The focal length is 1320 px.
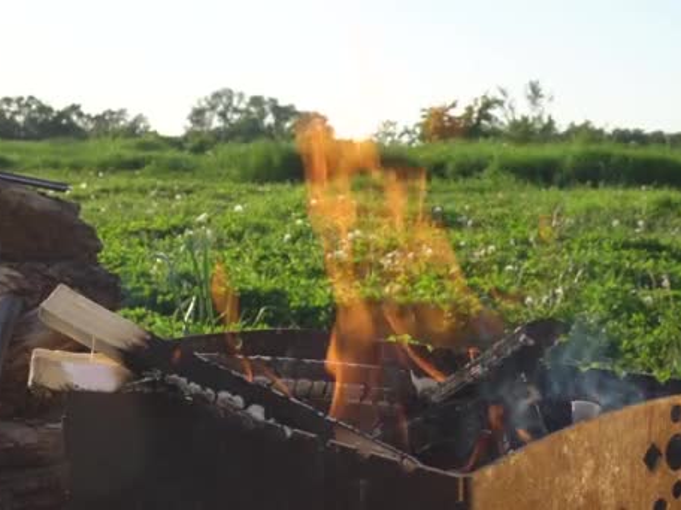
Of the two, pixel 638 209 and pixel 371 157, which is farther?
pixel 371 157

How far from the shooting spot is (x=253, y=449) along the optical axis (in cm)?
200

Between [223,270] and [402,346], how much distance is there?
3497mm

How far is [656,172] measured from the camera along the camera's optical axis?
532 inches

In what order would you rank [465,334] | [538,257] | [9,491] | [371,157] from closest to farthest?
[9,491], [465,334], [538,257], [371,157]

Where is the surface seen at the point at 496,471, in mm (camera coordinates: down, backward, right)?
(304, -1842, 218)

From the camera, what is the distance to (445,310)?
545 centimetres

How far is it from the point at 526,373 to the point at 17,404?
1.15 m

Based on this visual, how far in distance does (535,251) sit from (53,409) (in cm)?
423

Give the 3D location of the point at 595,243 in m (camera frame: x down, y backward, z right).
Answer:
(-0.06, -7.14, 1.38)

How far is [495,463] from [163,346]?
592 mm

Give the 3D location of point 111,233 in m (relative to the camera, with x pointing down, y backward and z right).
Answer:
(-0.13, -8.06, -1.39)

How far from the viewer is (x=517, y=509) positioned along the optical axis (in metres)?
1.87

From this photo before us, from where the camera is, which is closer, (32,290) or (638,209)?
(32,290)

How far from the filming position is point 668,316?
206 inches

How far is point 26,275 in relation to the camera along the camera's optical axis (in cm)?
313

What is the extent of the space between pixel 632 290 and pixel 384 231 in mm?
2149

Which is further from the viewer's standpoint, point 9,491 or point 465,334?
point 465,334

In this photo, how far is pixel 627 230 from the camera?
26.5ft

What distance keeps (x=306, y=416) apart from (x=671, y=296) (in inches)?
151

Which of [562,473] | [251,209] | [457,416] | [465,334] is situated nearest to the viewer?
[562,473]

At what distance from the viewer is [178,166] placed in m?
15.2

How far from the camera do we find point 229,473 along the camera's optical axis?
6.67ft
